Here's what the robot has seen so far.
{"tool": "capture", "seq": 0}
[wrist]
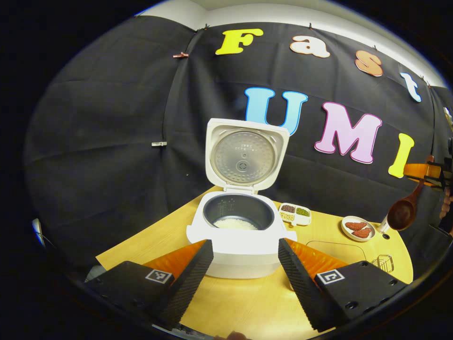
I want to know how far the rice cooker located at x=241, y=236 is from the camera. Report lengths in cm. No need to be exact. 25
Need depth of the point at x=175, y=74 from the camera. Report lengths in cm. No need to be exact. 79
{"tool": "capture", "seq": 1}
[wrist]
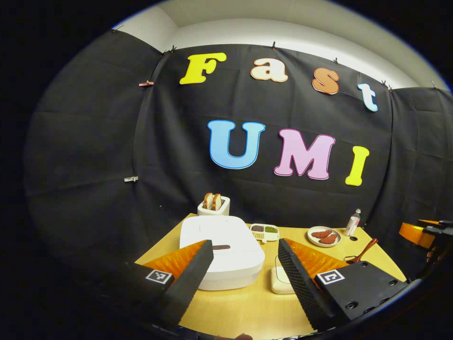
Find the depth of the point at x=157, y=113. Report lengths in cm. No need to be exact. 88
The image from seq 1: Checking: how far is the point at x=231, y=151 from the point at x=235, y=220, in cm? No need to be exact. 46
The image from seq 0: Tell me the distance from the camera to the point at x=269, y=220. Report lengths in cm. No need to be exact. 39
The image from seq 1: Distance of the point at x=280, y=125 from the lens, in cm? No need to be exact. 78
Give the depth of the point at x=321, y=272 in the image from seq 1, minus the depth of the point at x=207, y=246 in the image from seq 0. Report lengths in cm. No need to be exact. -7
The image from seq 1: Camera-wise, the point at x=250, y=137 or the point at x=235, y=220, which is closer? point at x=235, y=220
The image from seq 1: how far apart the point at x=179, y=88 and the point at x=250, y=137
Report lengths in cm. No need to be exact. 62
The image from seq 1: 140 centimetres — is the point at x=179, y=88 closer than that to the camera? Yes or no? Yes.
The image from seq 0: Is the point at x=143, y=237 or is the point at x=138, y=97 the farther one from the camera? point at x=138, y=97
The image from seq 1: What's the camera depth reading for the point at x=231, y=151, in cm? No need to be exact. 86
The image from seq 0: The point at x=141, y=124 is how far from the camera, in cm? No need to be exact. 75
